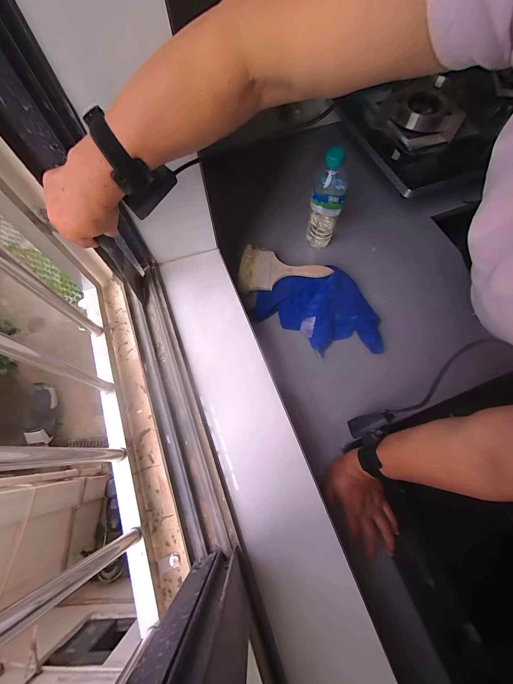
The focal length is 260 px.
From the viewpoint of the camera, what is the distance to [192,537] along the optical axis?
0.383 m

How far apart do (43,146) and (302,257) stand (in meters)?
0.547

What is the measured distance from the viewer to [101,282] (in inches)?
22.11

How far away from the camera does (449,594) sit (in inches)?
17.83

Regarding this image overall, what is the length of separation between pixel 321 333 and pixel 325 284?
0.403 ft

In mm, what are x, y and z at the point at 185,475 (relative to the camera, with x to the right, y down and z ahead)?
(-111, 209, 412)

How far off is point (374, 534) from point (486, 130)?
915 millimetres

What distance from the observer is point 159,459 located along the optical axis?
1.416 feet

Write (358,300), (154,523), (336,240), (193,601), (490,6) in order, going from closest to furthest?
(490,6), (193,601), (154,523), (358,300), (336,240)

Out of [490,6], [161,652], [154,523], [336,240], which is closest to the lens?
[490,6]

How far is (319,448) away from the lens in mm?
506

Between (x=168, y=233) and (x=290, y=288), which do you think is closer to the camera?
(x=168, y=233)

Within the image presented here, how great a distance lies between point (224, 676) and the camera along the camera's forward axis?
17.0 centimetres

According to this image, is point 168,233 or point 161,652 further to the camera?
point 168,233

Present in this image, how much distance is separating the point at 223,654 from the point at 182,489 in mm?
239

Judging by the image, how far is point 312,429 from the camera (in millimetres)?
538

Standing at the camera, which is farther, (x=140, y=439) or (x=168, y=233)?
(x=168, y=233)

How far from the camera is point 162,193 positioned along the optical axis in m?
0.340

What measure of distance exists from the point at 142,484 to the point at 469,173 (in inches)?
36.58

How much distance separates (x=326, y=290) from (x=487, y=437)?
40.7cm

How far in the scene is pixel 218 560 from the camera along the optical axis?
33.9 cm

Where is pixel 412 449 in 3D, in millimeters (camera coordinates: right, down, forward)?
(201, 139, 341)

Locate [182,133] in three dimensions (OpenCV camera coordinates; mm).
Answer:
(-73, -206, 260)
